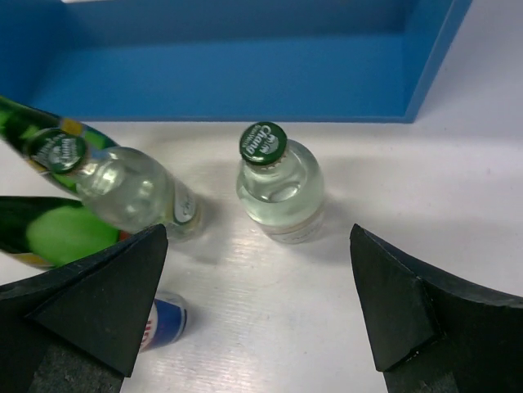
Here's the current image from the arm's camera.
the green bottle located at (22, 122) sideways correction (cm; use signs: + is right) = -18.0
the green bottle located at (22, 122) z-depth (cm) = 23.8
